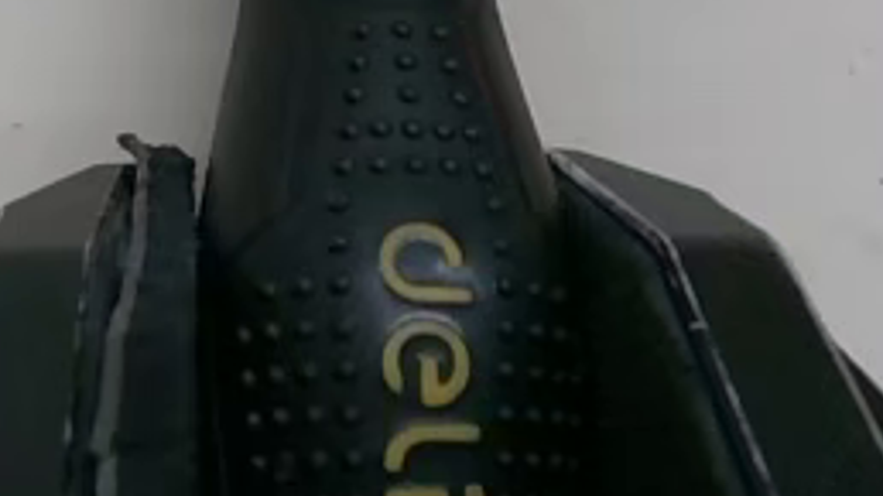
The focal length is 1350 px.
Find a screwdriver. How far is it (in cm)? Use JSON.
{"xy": [391, 347], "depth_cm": 7.5}
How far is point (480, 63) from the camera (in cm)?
8.5
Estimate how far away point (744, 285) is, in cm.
6.9
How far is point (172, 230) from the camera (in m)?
0.077
